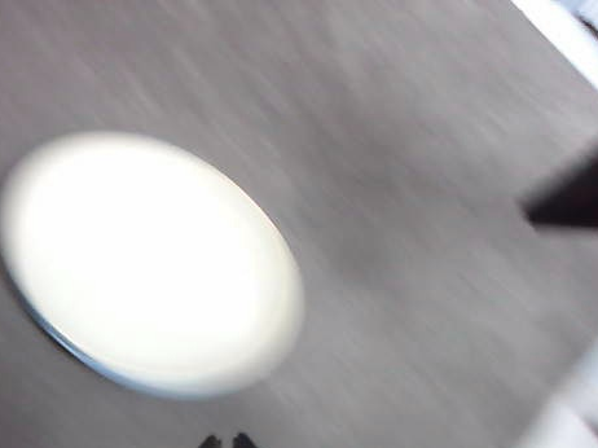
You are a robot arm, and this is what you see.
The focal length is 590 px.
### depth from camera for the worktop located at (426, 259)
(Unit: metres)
0.562 metres

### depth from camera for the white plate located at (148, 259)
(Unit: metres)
0.443 metres

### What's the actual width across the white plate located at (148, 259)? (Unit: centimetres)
25.0 centimetres

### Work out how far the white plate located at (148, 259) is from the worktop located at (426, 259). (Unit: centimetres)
27.7 centimetres

